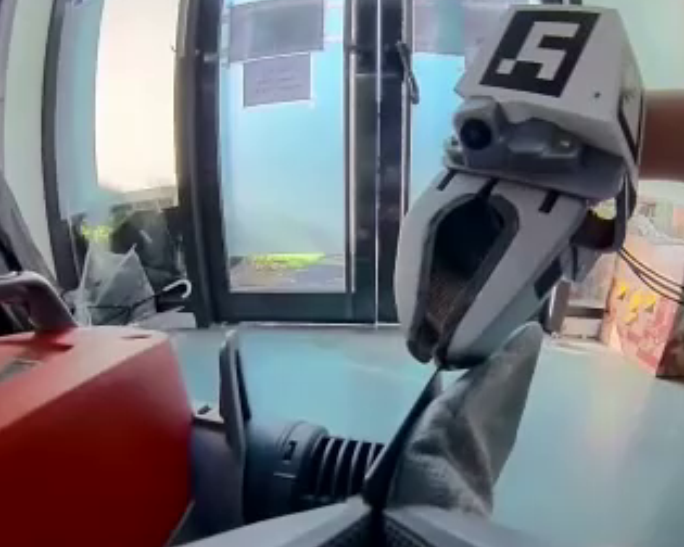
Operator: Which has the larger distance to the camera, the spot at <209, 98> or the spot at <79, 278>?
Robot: spot at <79, 278>
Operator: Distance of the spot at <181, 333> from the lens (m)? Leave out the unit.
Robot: 1.49
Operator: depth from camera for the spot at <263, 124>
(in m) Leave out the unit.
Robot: 1.40
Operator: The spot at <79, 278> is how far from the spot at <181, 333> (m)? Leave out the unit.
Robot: 0.81
